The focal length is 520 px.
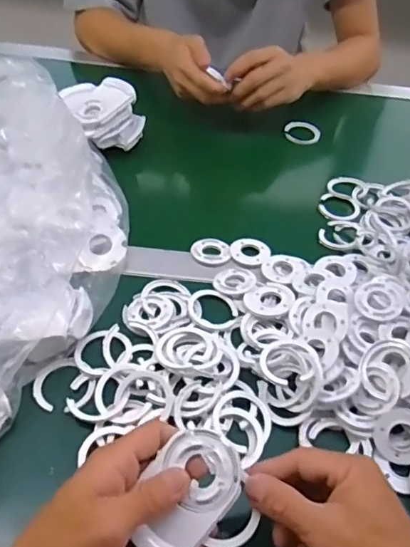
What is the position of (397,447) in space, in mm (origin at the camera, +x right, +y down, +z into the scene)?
(158, 143, 432)

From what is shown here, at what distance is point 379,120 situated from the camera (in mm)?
1948

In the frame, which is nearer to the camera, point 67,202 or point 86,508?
point 86,508

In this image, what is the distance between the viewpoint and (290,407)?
45.1cm

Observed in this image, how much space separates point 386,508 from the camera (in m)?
0.323

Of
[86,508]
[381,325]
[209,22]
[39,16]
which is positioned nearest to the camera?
[86,508]

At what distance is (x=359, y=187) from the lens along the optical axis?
68.0 cm

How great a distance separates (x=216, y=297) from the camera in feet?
1.747

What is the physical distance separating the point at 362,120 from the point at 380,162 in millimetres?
176

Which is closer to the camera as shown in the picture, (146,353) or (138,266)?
(146,353)

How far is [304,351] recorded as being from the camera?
0.468 metres

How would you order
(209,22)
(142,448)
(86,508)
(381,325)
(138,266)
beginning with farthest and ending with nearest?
(209,22) > (138,266) > (381,325) > (142,448) > (86,508)

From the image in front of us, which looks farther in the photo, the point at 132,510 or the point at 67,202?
the point at 67,202

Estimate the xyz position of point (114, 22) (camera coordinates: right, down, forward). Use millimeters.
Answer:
(-140, -387, 800)

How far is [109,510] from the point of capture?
320 mm

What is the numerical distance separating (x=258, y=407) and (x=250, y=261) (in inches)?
6.77

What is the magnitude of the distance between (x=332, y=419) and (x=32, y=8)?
220.0 cm

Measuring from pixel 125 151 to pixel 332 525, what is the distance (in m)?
0.527

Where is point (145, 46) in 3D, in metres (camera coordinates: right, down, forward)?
(-0.089, -0.339, 0.776)

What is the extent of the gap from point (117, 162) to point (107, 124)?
6.5 cm

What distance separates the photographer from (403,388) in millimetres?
431

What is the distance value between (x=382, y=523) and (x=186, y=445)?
13.0cm

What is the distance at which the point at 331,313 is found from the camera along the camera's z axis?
18.91 inches
